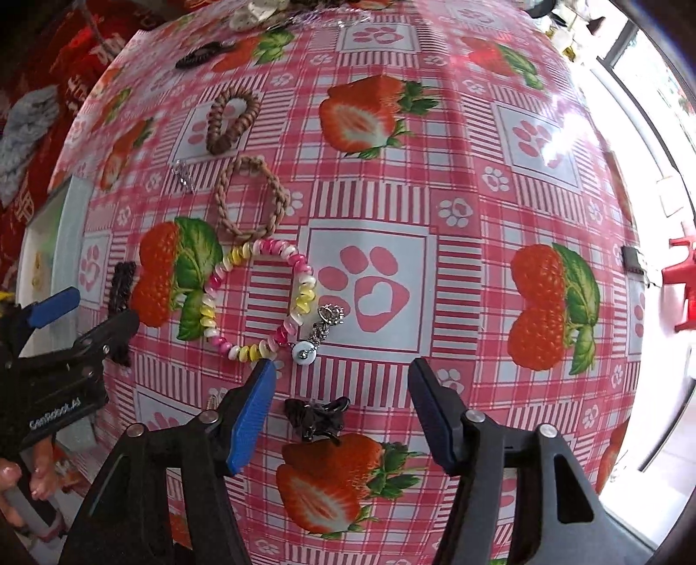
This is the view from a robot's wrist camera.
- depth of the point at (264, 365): 10.7 centimetres
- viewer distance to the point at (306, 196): 14.9 centimetres
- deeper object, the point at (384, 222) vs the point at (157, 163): the point at (157, 163)
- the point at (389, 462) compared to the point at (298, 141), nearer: the point at (389, 462)
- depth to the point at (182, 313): 15.2 centimetres
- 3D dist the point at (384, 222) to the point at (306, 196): 4.8 centimetres
